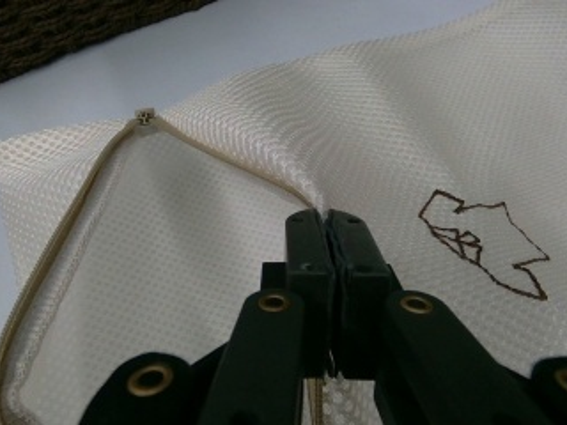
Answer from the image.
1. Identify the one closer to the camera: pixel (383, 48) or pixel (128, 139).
Pixel (128, 139).
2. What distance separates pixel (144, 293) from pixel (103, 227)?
About 3.8 centimetres.
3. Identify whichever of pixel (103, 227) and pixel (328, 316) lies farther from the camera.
Pixel (103, 227).
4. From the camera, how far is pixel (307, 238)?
About 9.2 centimetres.
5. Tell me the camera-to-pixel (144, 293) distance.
About 16.8 centimetres.
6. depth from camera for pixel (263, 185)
About 17.4 centimetres.
